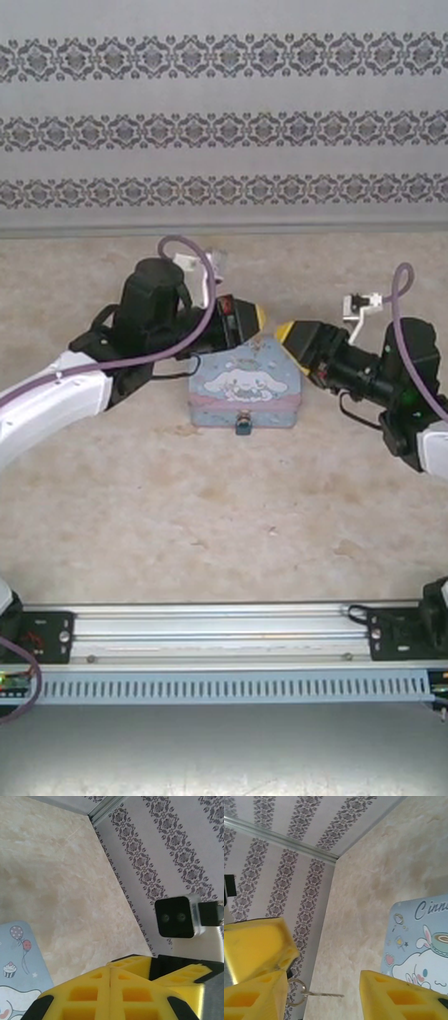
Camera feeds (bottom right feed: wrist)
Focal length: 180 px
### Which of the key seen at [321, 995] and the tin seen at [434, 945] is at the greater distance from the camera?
The key.

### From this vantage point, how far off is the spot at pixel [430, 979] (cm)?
Approximately 18.6 centimeters.

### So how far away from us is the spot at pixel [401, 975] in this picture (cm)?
Approximately 22.0 centimeters.

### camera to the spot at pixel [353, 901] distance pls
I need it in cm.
Approximately 56.8 centimeters.

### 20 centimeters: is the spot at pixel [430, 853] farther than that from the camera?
Yes.

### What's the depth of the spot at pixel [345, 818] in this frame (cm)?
Approximately 61.9 centimeters.

